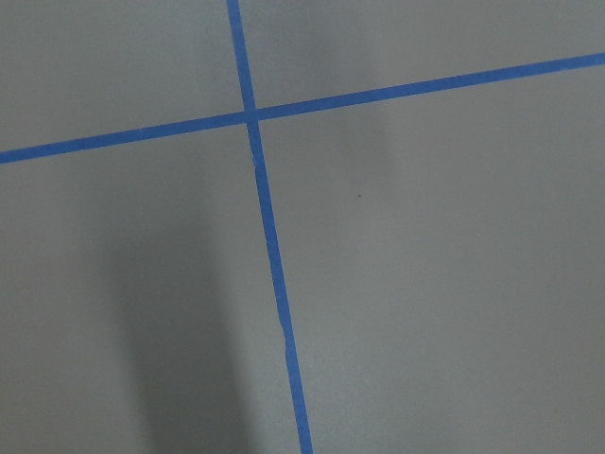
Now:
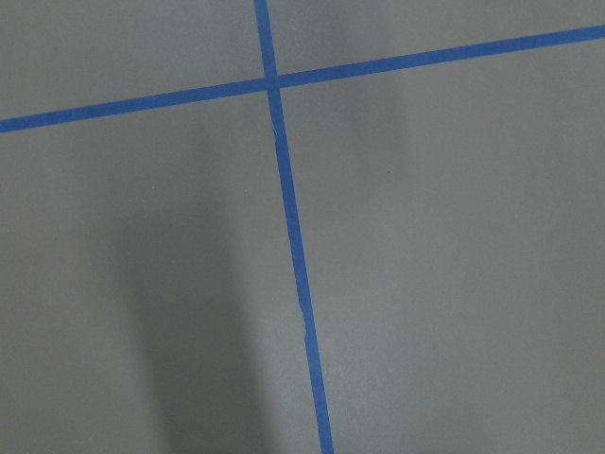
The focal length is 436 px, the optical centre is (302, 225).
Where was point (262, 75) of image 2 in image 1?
[241, 109]
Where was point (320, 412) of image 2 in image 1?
[301, 424]
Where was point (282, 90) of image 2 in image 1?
[260, 122]
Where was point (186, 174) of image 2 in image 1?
[172, 200]
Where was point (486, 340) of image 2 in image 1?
[455, 351]
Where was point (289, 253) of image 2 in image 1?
[269, 272]
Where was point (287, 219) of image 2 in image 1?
[267, 241]
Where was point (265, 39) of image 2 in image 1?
[244, 76]
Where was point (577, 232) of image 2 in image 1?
[534, 248]
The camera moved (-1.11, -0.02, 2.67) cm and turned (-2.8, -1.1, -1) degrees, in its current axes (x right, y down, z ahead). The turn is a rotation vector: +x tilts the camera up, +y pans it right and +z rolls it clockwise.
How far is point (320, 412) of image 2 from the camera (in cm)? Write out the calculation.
Match in image 1: (301, 424)
Lens distortion: small
With the camera's turn undone = (301, 424) rotated by (2.8, 1.1, 1) degrees = (306, 399)
Disparity in x = 306 − 320 = -14 px
Pixels from centre = 306 − 302 = 4 px
Depth = (focal length × move right − pixels from centre × move ahead) / disparity = (436 × (-1.11) − 4 × 2.67) / (-14) = (-483.96 − 10.68) / (-14) = -494.64 / (-14) = 35.3 cm
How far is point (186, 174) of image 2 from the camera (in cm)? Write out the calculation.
Match in image 1: (172, 200)
Lens distortion: small
With the camera's turn undone = (172, 200) rotated by (2.8, 1.1, 1) degrees = (181, 177)
Disparity in x = 181 − 186 = -5 px, too small to triangulate
Estimated depth ≈ 35.3 cm
